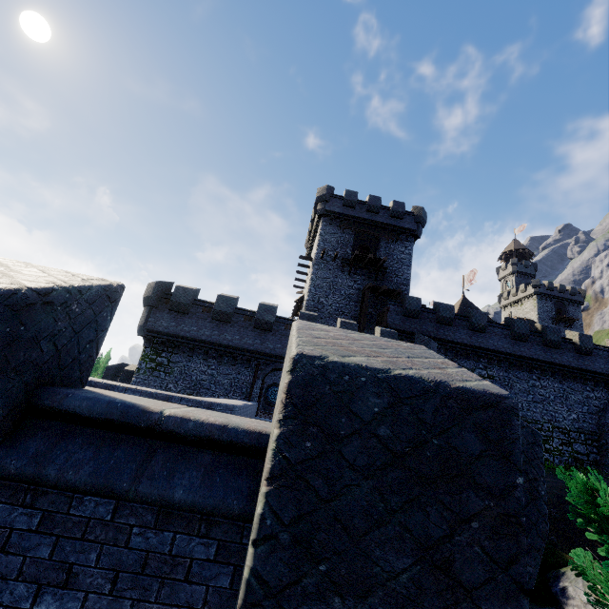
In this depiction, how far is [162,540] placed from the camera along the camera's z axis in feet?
6.34

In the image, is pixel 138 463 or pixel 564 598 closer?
pixel 138 463

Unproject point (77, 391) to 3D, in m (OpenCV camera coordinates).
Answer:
(-1.65, 0.63, 2.21)

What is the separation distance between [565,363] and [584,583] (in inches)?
872

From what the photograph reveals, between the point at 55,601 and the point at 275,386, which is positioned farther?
the point at 275,386

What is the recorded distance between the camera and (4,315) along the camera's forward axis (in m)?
1.72

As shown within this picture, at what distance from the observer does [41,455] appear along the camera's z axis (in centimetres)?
188

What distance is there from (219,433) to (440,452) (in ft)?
4.56

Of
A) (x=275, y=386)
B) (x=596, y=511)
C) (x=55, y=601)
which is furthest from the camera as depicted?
(x=275, y=386)

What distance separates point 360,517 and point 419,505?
1.01 feet

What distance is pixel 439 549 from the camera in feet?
4.83

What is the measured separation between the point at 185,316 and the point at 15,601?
68.5 ft

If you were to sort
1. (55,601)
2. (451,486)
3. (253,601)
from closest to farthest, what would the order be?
(253,601) → (451,486) → (55,601)

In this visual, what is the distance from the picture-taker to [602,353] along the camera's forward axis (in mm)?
27328

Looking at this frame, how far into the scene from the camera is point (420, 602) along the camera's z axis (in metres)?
1.40

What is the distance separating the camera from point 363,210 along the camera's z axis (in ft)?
103

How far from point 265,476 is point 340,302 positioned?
2726cm

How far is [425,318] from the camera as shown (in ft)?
86.9

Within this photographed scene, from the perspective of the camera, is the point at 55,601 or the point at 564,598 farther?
the point at 564,598

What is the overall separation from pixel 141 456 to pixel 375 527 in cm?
151

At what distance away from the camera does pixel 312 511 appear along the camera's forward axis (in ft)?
4.81

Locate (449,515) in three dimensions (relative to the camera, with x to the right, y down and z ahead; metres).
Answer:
(0.73, 1.06, 1.52)

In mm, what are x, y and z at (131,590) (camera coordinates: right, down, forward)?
(-1044, 1729, 1841)
